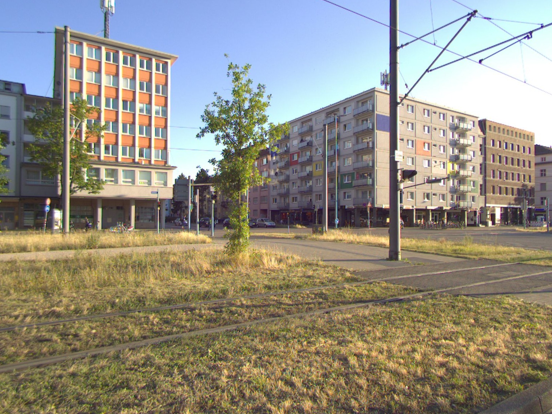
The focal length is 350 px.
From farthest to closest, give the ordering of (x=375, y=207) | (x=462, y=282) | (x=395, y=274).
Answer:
(x=375, y=207)
(x=395, y=274)
(x=462, y=282)

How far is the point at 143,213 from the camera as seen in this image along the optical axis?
170 feet

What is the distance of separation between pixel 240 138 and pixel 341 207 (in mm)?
53920

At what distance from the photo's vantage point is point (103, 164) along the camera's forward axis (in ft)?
138

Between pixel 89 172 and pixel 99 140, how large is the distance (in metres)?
3.89

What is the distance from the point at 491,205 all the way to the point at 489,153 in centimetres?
1036

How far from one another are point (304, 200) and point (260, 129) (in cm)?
5887

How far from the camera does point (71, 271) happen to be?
8901mm

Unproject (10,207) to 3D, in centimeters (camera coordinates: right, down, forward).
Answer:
(-3348, 10, 4253)

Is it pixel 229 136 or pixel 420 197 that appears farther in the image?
pixel 420 197

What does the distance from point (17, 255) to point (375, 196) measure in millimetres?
51186

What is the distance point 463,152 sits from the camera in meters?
68.4

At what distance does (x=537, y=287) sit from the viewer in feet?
24.6

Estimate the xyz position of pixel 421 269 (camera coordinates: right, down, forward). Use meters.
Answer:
(4.04, 1.66, 10.11)

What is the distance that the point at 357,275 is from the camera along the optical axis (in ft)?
28.7

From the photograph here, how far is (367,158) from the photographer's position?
5798cm

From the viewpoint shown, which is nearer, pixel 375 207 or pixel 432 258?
pixel 432 258

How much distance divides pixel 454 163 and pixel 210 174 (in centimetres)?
7000

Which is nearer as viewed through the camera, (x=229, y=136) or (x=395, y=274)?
(x=395, y=274)

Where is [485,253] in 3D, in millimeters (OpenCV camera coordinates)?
(7688, 1652, 13541)

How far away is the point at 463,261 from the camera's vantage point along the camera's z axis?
1165cm

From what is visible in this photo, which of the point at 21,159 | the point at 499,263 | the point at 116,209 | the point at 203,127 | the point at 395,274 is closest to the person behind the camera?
the point at 395,274

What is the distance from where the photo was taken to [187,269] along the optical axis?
29.5 ft
